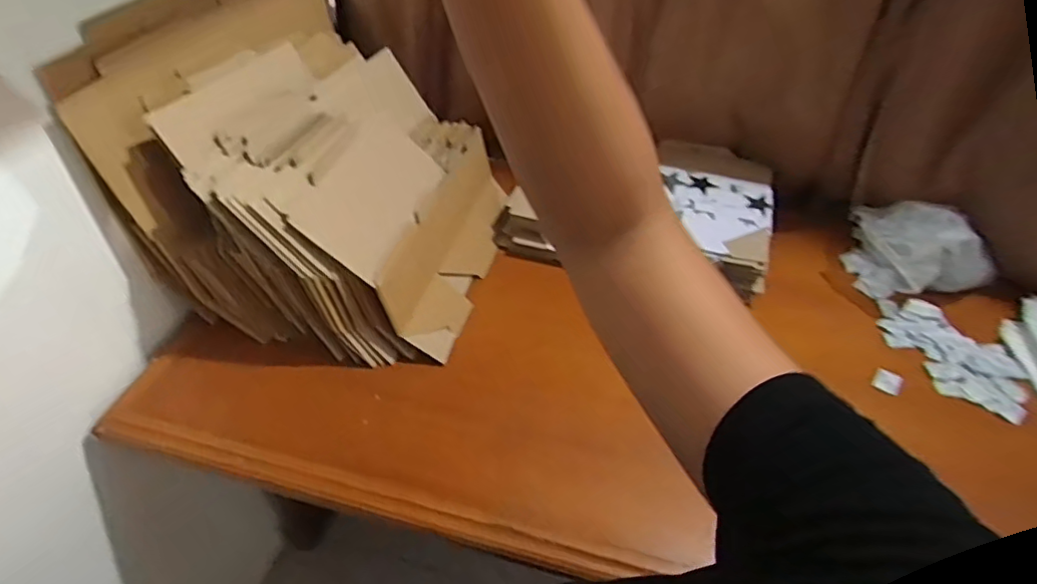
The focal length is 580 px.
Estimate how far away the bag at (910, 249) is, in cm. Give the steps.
Opposite edges: (842, 259), (985, 247)
Actual size ≈ 23.5 cm
Apparent size = √((985 − 842)² + (259 − 247)²) = 144 px
Distance = focal length × actual size / apparent size = 580 × 23.5 / 144 = 94.7 cm
